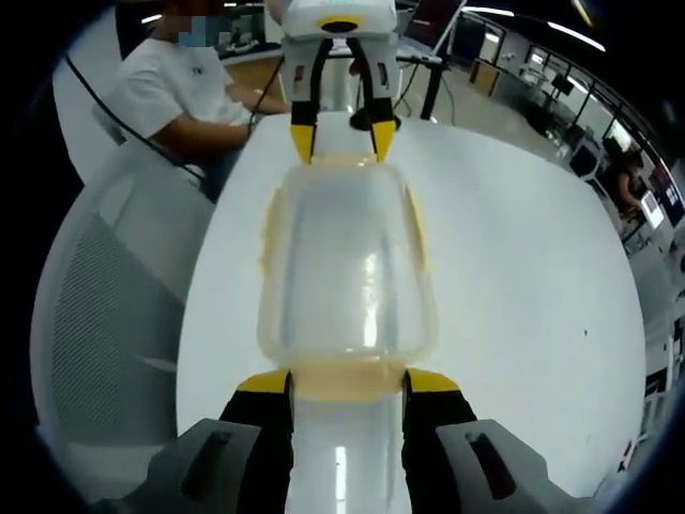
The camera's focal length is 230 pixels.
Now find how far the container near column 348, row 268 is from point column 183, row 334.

approximately 0.195 m

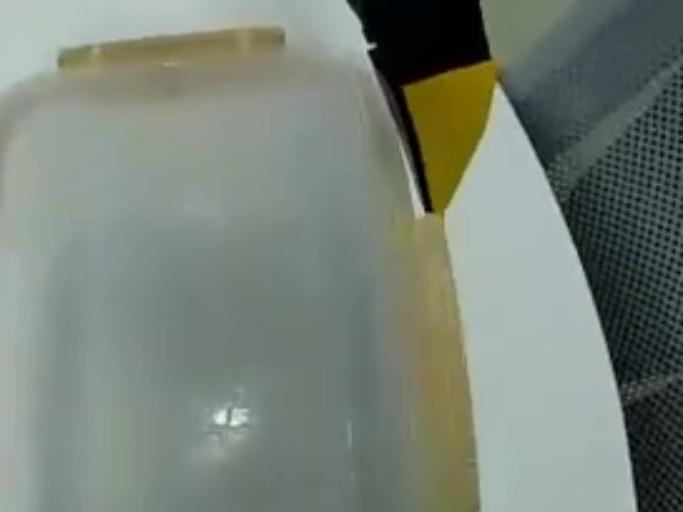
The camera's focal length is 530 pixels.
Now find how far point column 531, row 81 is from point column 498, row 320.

approximately 0.121 m

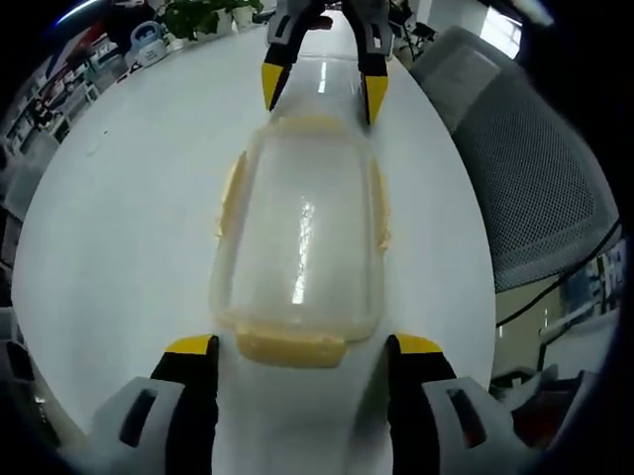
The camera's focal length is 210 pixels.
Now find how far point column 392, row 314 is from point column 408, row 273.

approximately 0.032 m

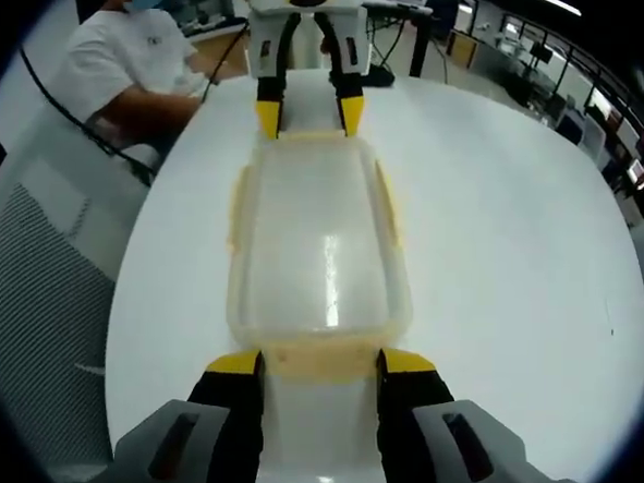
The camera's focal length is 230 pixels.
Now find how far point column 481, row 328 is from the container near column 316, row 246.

approximately 0.131 m

